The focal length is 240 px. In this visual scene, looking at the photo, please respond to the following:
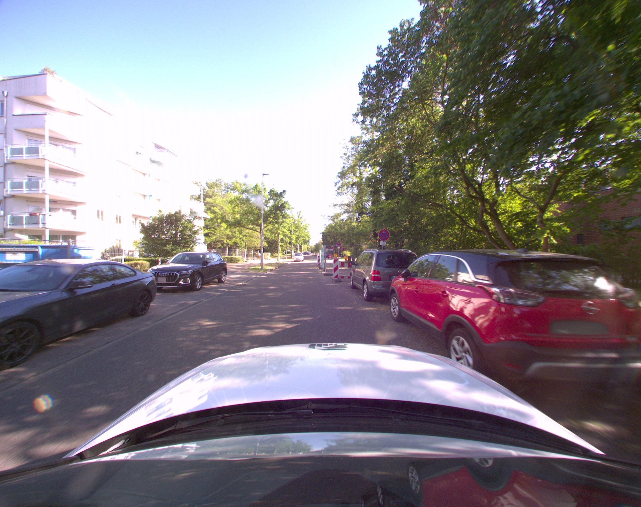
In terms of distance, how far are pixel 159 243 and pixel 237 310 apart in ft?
55.6

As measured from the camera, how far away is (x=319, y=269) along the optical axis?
21299mm

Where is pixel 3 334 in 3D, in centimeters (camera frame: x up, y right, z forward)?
(-110, -434, 324)

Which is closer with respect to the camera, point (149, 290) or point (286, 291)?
point (149, 290)

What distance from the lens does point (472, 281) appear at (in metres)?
2.81

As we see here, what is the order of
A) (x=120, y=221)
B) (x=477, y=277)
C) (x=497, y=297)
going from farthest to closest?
(x=120, y=221)
(x=477, y=277)
(x=497, y=297)

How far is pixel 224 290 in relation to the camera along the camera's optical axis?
10.3 m

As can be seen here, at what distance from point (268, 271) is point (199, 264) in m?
10.3

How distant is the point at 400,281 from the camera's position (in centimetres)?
503

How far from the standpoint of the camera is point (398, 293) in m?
5.09

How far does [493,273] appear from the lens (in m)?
2.64

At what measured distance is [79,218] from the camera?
22558 mm

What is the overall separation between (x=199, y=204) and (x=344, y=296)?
40706 mm

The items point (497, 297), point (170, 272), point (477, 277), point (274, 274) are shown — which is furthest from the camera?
point (274, 274)

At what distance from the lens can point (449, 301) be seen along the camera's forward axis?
3.05 meters

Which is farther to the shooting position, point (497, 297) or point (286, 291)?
point (286, 291)

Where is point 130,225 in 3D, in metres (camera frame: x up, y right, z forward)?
(3.10, -23.09, 28.45)

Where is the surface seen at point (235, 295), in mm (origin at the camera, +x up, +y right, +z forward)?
(-1600, -3385, 9016)

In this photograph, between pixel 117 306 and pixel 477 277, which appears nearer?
pixel 477 277

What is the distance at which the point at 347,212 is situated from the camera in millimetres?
30227

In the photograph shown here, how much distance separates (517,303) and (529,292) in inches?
6.6

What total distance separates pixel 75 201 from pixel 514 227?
111 ft

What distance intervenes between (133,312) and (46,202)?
84.5ft
